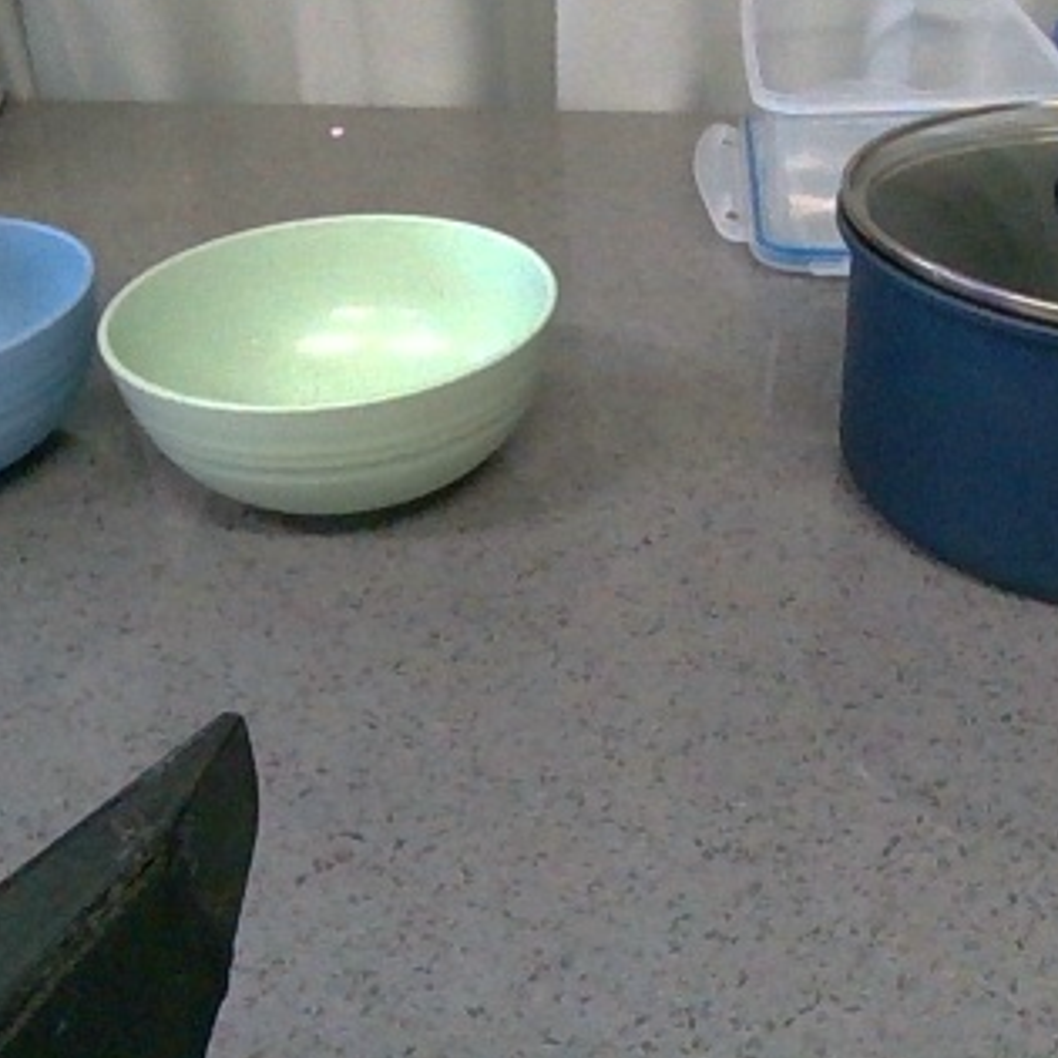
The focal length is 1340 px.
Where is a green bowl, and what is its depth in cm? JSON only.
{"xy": [327, 367], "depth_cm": 45.5}
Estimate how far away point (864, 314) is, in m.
0.378
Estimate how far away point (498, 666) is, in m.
0.342
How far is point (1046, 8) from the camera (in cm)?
70.6
